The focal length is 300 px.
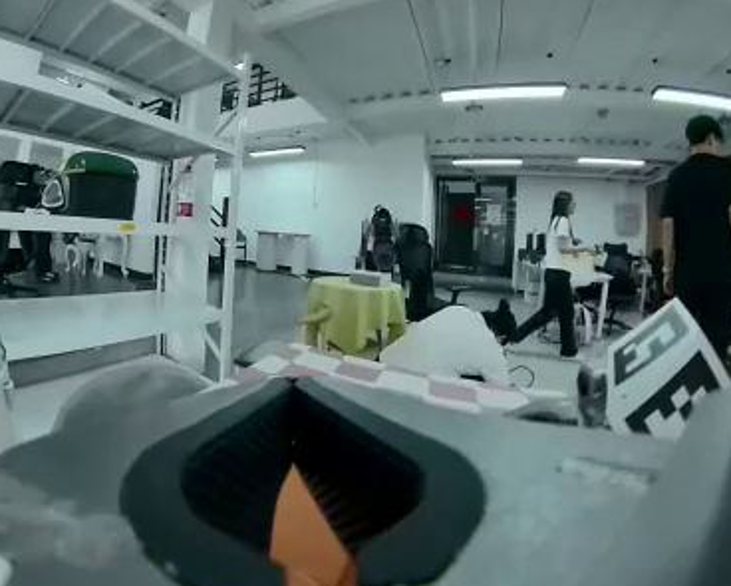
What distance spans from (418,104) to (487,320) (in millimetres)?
2878

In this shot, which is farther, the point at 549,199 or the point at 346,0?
the point at 549,199

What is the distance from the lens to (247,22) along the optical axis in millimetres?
1552

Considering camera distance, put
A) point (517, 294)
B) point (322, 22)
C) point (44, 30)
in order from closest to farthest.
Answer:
point (44, 30) < point (322, 22) < point (517, 294)

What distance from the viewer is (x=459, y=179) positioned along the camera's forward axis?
4.914 meters

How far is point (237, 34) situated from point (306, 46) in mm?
777

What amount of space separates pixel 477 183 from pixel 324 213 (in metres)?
2.636

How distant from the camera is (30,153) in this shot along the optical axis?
9.669 feet

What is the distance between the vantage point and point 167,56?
0.876 meters

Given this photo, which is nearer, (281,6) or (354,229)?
(281,6)

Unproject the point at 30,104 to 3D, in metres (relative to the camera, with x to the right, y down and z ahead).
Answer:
(-1.082, -0.580, 0.456)

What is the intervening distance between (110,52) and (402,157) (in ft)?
12.819

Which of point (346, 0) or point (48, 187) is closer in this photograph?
point (48, 187)

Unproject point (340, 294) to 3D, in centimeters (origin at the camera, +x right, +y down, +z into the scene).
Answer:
(-14.1, 1.4, 176.0)

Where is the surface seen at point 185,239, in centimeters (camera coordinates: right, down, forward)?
(-101.6, -27.8, 148.1)

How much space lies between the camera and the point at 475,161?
4597 mm

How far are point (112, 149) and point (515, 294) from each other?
5641mm

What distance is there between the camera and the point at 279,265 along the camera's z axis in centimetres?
475.4

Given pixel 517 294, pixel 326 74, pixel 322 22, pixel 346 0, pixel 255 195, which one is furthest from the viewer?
pixel 517 294

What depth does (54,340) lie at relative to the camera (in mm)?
654

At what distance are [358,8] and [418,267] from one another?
2.198 m

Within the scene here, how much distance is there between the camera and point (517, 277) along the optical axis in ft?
16.524

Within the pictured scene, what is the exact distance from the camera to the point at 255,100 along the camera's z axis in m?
3.863
